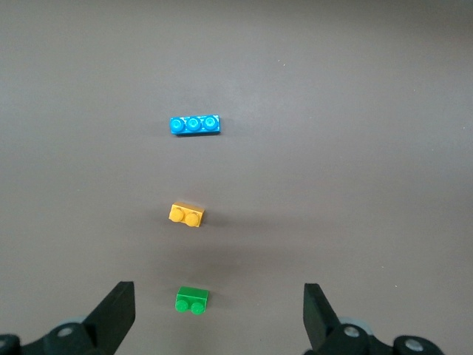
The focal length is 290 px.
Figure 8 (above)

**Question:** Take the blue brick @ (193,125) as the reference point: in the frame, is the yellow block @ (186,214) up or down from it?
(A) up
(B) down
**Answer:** B

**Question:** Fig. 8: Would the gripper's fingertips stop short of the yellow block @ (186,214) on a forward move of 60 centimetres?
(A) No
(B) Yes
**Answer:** A

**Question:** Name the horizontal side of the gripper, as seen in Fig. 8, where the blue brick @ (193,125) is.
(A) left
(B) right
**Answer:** A

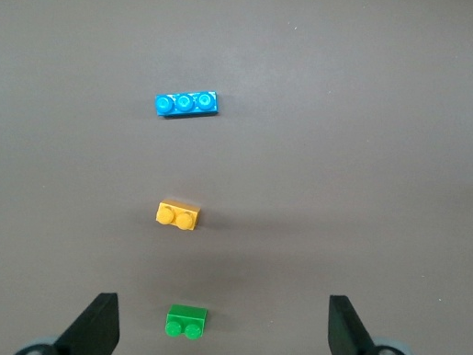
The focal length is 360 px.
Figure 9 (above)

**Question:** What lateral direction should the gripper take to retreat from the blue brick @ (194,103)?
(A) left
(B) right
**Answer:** B

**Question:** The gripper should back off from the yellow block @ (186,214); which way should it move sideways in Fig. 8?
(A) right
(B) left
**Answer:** A

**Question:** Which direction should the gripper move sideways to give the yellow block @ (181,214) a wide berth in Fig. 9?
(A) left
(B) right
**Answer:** B

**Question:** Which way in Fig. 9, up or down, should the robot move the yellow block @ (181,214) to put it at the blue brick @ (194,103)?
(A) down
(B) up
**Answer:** B

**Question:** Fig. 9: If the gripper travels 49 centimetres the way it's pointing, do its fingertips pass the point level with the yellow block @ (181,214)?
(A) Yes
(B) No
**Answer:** A

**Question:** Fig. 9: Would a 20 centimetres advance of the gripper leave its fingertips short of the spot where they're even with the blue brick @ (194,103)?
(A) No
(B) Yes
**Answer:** B

